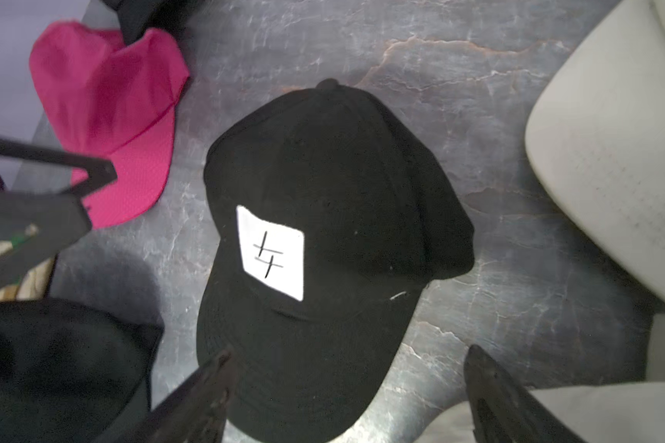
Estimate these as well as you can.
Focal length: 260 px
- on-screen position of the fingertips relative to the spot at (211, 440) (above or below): Above.
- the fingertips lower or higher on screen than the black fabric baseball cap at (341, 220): Lower.
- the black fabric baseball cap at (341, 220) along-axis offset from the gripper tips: 54 mm.
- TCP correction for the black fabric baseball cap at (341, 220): Left: 4 mm; up: 27 mm.
